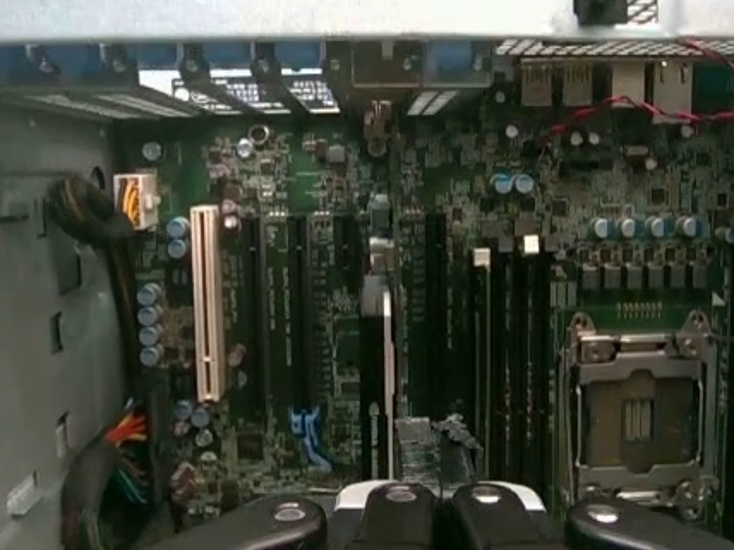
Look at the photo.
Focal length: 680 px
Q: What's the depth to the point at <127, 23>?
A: 15.0 cm
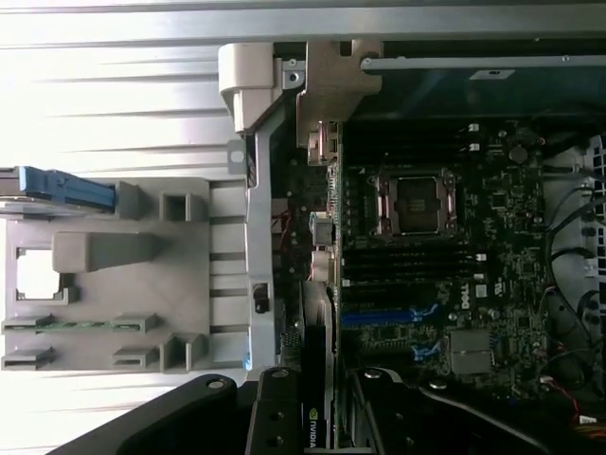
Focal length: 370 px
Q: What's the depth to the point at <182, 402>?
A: 8.9 cm
